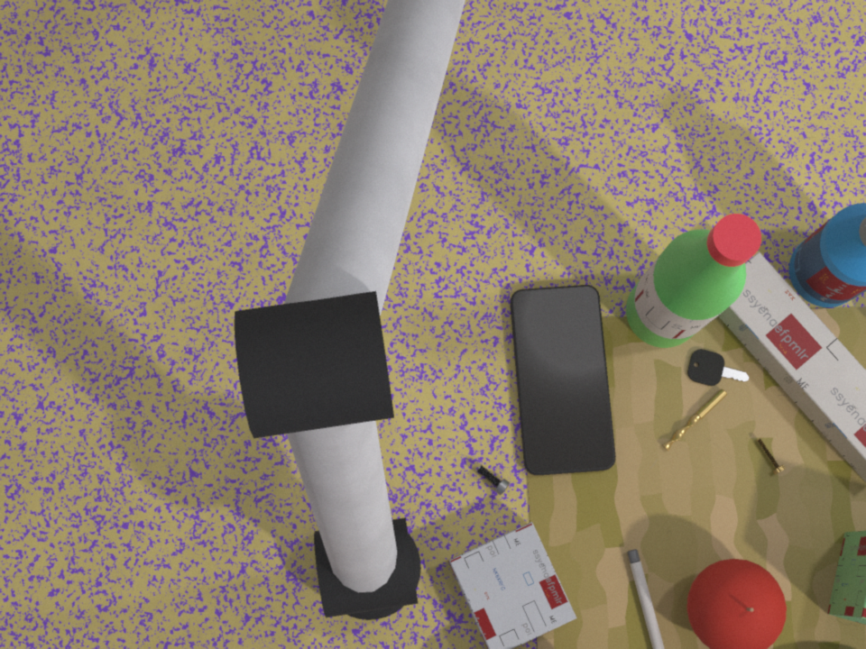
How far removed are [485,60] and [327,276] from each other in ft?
1.713

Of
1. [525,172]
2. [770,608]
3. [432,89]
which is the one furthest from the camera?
[525,172]

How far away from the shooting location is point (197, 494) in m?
0.981

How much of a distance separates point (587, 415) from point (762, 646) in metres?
0.212

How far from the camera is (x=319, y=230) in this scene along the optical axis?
601mm

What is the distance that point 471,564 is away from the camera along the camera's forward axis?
3.105ft

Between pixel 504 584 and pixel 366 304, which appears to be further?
pixel 504 584

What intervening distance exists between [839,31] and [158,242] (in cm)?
58.8

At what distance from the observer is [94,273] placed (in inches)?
39.83

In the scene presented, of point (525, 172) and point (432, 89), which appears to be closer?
point (432, 89)

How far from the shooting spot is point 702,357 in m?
1.004

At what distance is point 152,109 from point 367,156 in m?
0.459

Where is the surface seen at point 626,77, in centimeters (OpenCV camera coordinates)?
(16.0, -20.4, 105.1)

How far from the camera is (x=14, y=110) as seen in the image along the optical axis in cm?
103.6

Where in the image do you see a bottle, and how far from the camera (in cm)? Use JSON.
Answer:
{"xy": [693, 281], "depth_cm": 84.7}

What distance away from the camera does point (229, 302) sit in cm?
100.9

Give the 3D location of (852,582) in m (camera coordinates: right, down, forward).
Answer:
(0.308, 0.190, 0.937)

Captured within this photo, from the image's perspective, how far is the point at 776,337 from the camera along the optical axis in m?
0.973
